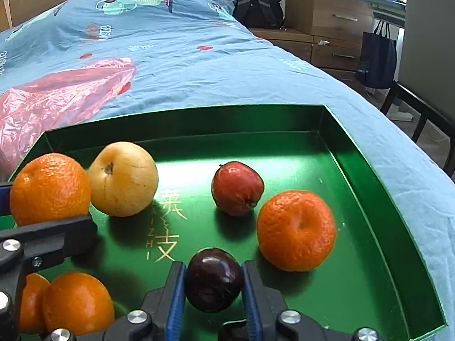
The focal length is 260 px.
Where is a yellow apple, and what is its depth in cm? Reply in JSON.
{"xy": [123, 172], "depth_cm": 15.3}
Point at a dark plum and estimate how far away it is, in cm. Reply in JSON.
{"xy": [214, 278], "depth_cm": 10.3}
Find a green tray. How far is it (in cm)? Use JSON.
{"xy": [374, 280], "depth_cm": 13.3}
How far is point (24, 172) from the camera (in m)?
0.098
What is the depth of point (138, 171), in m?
0.155
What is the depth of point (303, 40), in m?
1.223
